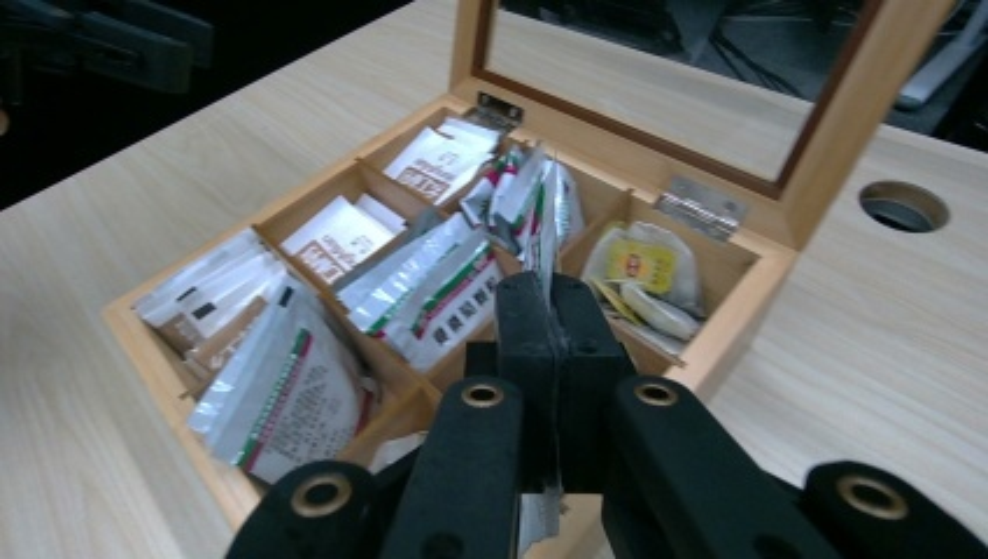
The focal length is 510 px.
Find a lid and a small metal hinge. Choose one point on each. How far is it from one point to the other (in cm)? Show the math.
Lid: pixel (646, 112), depth ≈ 41.9 cm
Small metal hinge: pixel (690, 203), depth ≈ 24.3 cm
Difference in the image plane ≈ 10.7 cm
Depth difference = 41.9 − 24.3 = 17.6 cm
Distance = √(difference in the image plane² + depth difference²) = √(10.7² + 17.6²) = 20.6 cm
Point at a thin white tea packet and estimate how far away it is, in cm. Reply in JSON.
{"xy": [341, 236], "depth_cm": 28.4}
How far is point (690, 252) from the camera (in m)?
0.235
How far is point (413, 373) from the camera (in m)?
0.199
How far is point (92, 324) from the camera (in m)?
0.335
